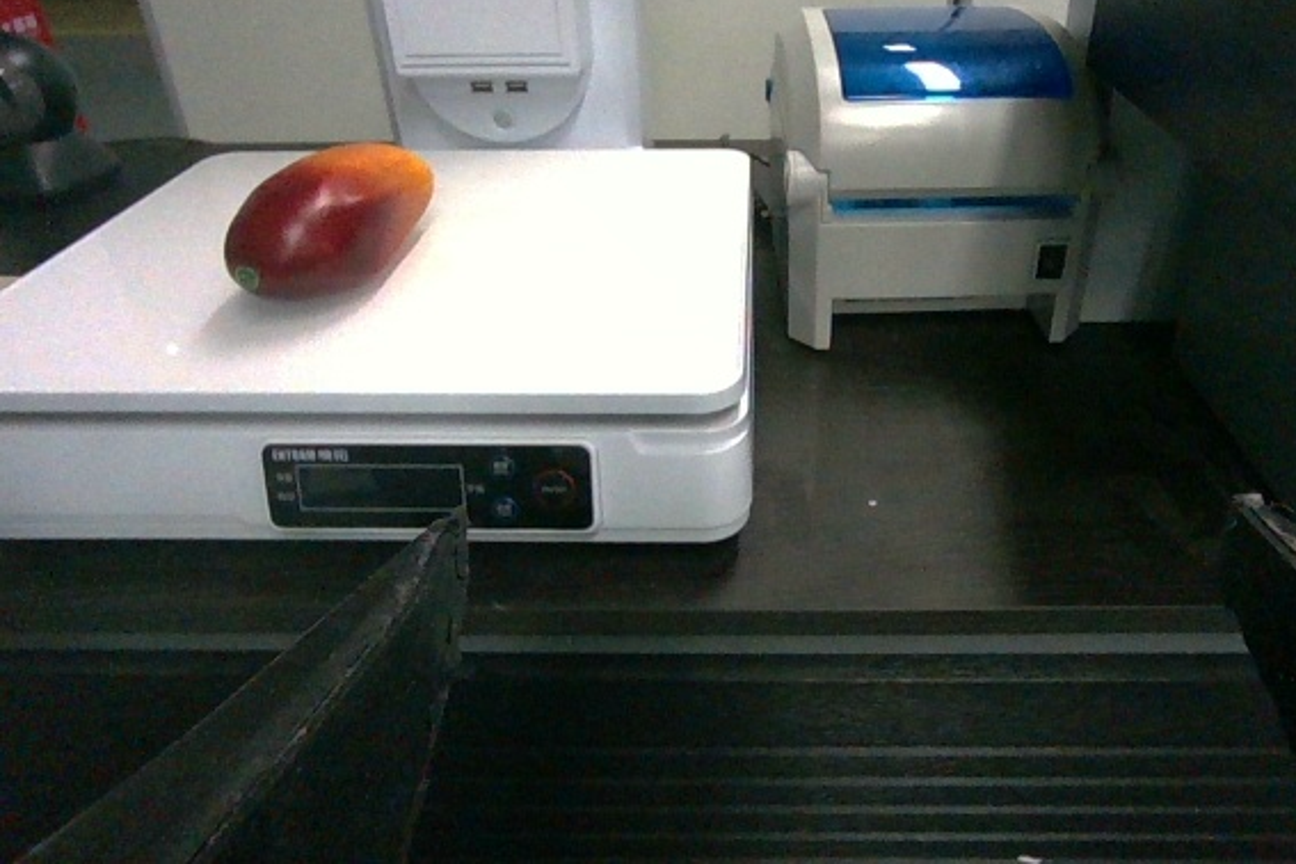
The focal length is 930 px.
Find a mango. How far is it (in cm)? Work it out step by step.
Location: (328, 222)
Endpoints: (224, 247), (430, 196)
Span in pixels = sqrt((430 - 224)**2 + (247 - 196)**2) = 212 px
Real span ~ 9.6 cm
Distance = focal length * real span / span in pixels = 930 * 9.6 / 212 = 42.1 cm
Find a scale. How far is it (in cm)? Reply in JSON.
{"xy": [581, 424], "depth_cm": 36.3}
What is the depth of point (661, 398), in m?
0.357
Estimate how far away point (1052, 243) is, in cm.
51.1
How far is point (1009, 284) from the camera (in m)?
0.530
